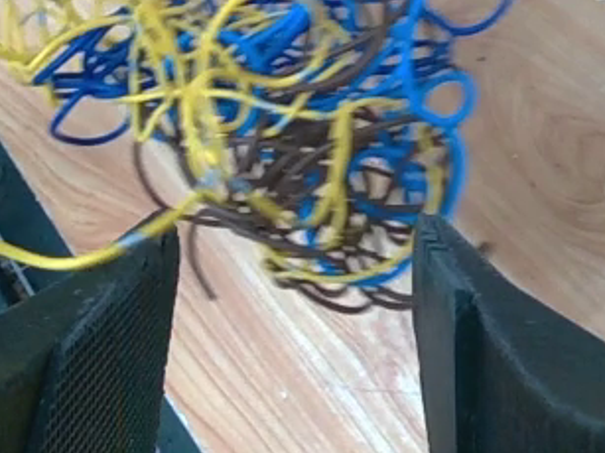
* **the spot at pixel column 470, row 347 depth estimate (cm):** 9.4
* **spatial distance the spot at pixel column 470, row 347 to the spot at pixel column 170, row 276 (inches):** 2.4
